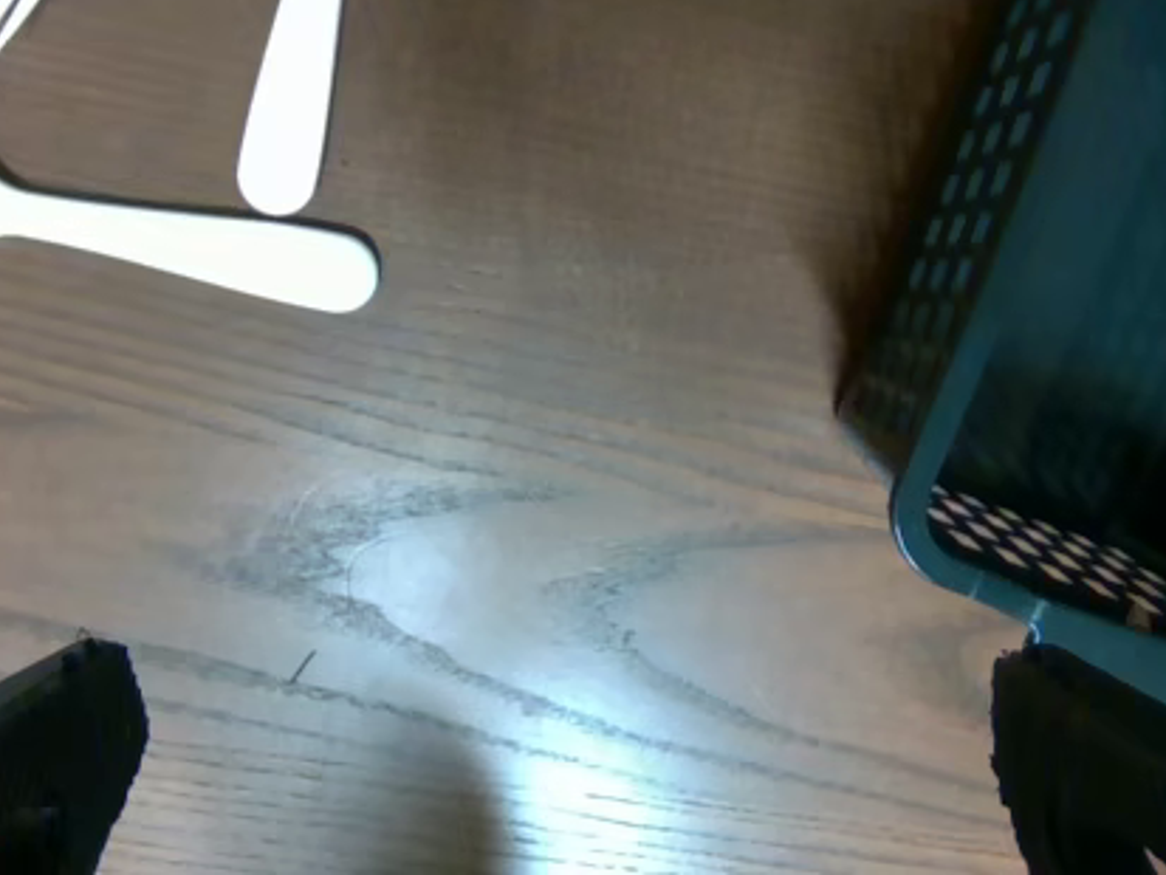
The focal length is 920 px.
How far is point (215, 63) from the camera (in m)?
0.258
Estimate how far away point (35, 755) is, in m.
0.082
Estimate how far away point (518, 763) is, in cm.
29.1
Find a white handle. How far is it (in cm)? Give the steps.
Location: (306, 266)
Endpoints: (1, 209), (376, 280)
Size in the image = sqrt((376 - 1)**2 + (280 - 209)**2) = 382 px
Real size ~ 10.8 cm
Distance = focal length * real size / size in the image = 920 * 10.8 / 382 = 26.0 cm
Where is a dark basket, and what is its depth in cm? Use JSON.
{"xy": [1147, 393], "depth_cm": 28.0}
